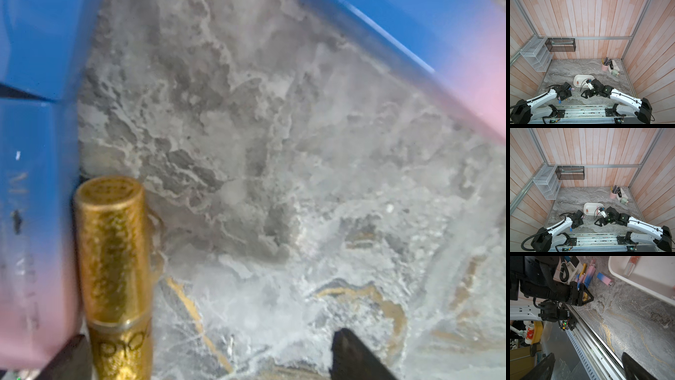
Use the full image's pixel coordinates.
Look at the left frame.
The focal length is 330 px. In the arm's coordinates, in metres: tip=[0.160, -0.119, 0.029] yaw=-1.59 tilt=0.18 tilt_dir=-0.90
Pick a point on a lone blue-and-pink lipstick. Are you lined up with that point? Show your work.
Lone blue-and-pink lipstick: pixel (435, 20)
Going straight down, the gripper lands at: (204, 297)
Error right in the picture ≈ 0.048 m
Error up in the picture ≈ 0.081 m
Picture right, in the arm's axes = (cos(yaw), sin(yaw)) = (cos(-1.59), sin(-1.59)) = (-0.019, -1.000)
Picture up, in the arm's axes = (-sin(yaw), cos(yaw)) = (1.000, -0.019)
Move = error right × picture right + error up × picture up = 0.048 × (-0.019, -1.000) + 0.081 × (1.000, -0.019) = (0.080, -0.050) m
Target = tip + move = (0.160, -0.119) + (0.080, -0.050) = (0.240, -0.169) m
Length of the move = √(0.080² + (-0.050)²) = 0.094 m
Lined up (within 0.02 m)? 0.094 ≥ 0.02, so no
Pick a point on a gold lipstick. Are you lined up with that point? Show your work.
Gold lipstick: pixel (116, 290)
Going straight down, the gripper lands at: (204, 297)
Error right in the picture ≈ -0.024 m
Error up in the picture ≈ 0.023 m
Picture right, in the arm's axes = (cos(yaw), sin(yaw)) = (cos(-1.59), sin(-1.59)) = (-0.019, -1.000)
Picture up, in the arm's axes = (-sin(yaw), cos(yaw)) = (1.000, -0.019)
Move = error right × picture right + error up × picture up = -0.024 × (-0.019, -1.000) + 0.023 × (1.000, -0.019) = (0.023, 0.024) m
Target = tip + move = (0.160, -0.119) + (0.023, 0.024) = (0.183, -0.095) m
Length of the move = √(0.023² + 0.024²) = 0.033 m
Lined up (within 0.02 m)? 0.033 ≥ 0.02, so no
